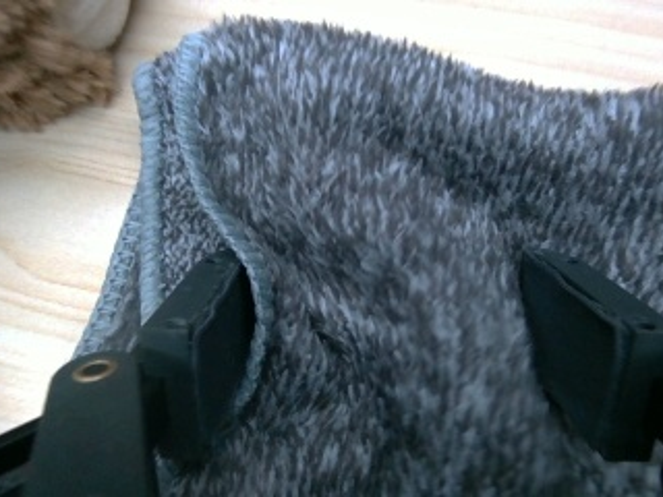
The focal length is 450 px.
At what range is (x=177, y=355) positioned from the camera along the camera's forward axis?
0.219ft

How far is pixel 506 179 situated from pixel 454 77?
3.0cm

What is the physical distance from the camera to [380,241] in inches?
3.72

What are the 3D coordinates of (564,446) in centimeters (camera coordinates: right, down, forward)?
(4.4, 3.7, 8.2)

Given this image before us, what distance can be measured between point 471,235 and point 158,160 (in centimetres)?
7.3

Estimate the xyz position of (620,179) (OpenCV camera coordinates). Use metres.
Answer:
(0.064, -0.015, 0.097)

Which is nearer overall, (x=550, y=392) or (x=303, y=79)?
(x=550, y=392)

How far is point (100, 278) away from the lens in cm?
11.0

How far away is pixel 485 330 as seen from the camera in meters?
0.090

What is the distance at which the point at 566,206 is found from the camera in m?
0.099

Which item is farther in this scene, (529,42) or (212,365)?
(529,42)

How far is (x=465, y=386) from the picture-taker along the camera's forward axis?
0.279ft

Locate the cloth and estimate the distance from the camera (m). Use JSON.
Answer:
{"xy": [405, 208], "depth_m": 0.099}

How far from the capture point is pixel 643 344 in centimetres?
6.4

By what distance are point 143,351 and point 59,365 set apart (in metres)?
0.060

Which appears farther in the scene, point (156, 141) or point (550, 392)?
point (156, 141)

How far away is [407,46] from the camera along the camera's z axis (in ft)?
0.403

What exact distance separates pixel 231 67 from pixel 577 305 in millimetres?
90
